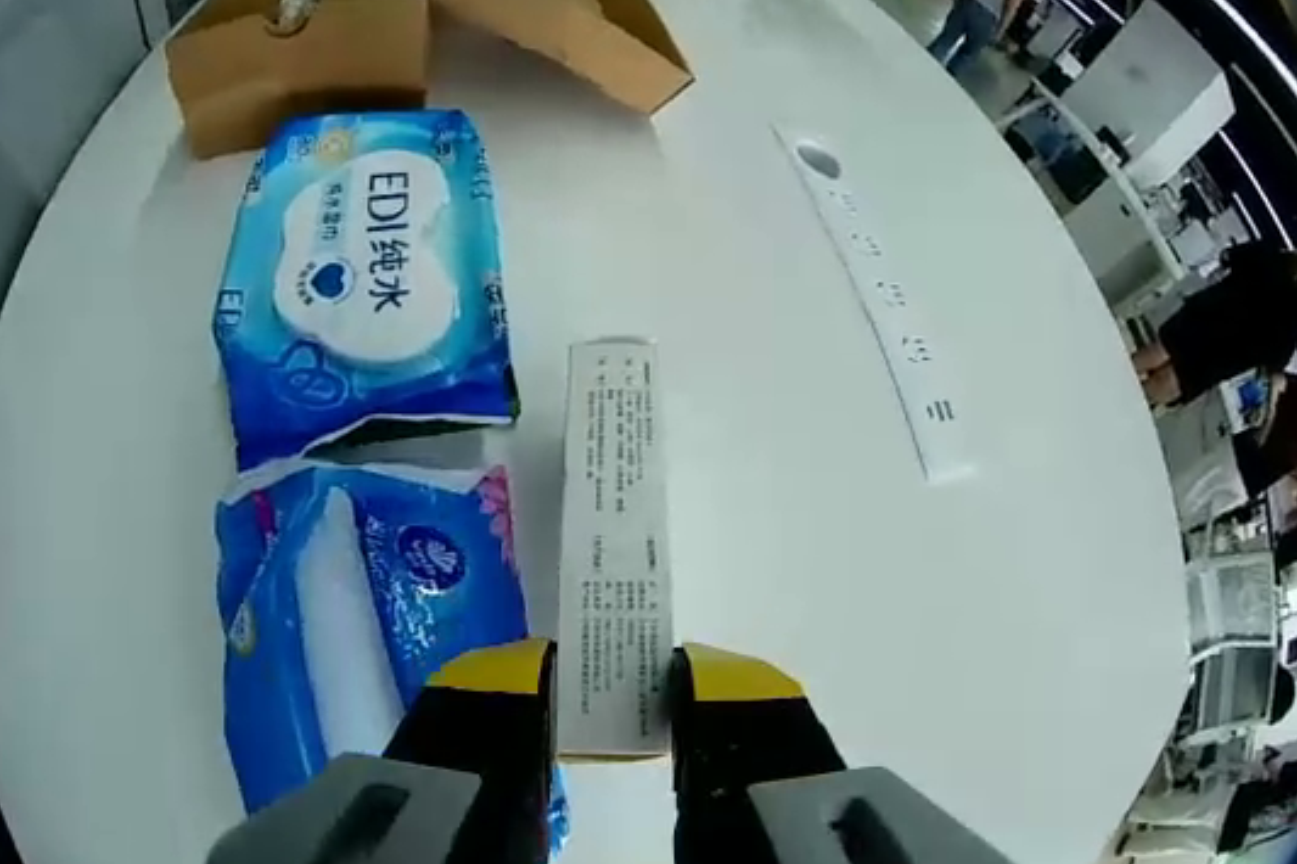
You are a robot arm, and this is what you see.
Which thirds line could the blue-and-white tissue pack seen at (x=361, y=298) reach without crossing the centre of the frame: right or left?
left

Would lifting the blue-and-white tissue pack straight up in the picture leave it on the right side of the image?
no

